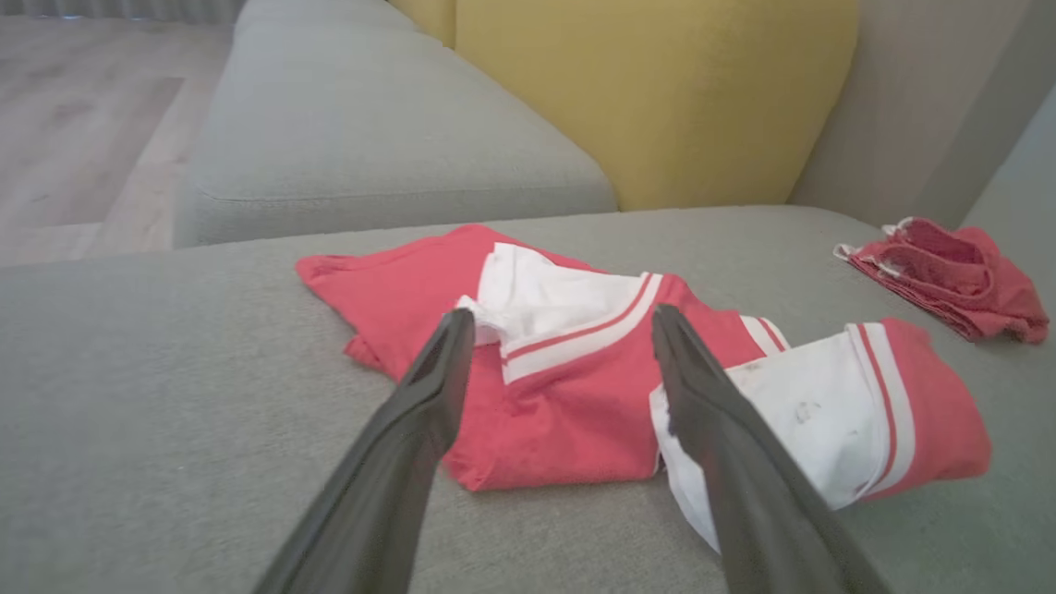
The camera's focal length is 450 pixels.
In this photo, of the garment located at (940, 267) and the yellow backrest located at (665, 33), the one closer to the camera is the garment.
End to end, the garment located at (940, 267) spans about 175 millimetres.
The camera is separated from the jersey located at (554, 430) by 211 millimetres.
